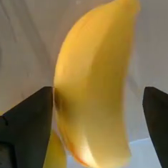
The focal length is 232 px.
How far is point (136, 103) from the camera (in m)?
0.144
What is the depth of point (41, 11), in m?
0.114
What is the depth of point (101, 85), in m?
0.103
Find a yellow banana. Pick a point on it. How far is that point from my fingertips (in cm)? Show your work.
Where the fingertips would meet: pixel (103, 99), depth ≈ 11.0 cm
Yellow banana: pixel (94, 85), depth ≈ 10.2 cm
Ahead = object depth − fingertip depth = 10.2 − 11.0 = -0.8 cm
Right of the fingertips ≈ -0.5 cm
Down from the fingertips ≈ -0.7 cm
Straight-line distance = √(ahead² + right² + down²) = √((-0.8)² + (-0.5)² + (-0.7)²) = 1.2 cm
